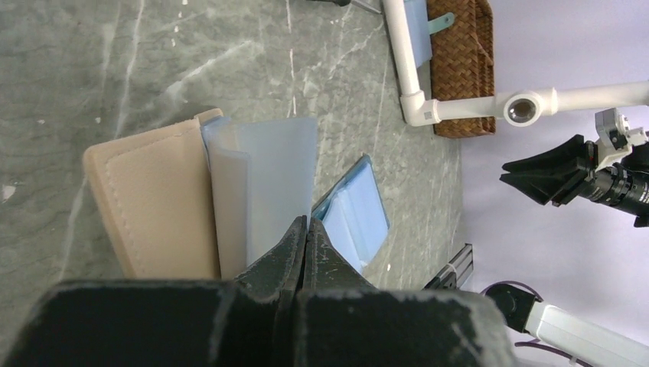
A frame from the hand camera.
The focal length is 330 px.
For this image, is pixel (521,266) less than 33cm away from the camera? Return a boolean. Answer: false
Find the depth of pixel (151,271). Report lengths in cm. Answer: around 16.8cm
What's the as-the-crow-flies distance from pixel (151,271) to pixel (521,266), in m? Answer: around 0.836m
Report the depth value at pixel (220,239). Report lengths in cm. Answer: around 19.5cm
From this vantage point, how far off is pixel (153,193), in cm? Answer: around 16.5cm
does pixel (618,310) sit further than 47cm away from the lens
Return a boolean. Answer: true
